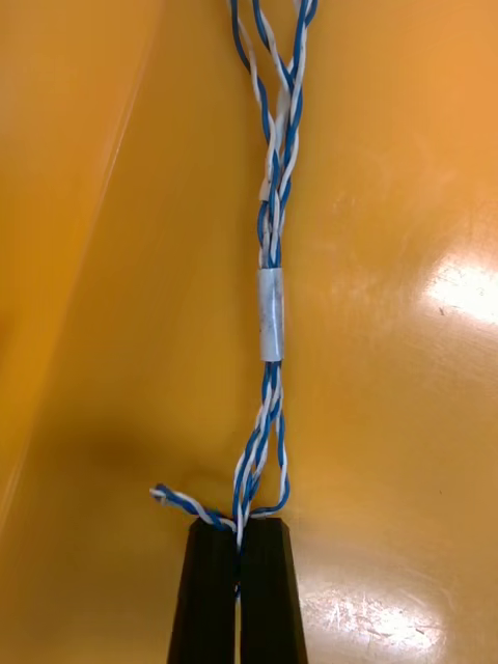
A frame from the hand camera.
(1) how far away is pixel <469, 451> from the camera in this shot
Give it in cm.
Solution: 10.5 centimetres
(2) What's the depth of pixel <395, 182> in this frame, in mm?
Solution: 91 millimetres
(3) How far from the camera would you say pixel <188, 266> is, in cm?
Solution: 9.4 centimetres
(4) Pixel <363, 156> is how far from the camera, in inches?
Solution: 3.5 inches
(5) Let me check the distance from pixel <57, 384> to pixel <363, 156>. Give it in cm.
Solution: 8.9 centimetres
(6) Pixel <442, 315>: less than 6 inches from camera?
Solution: Yes
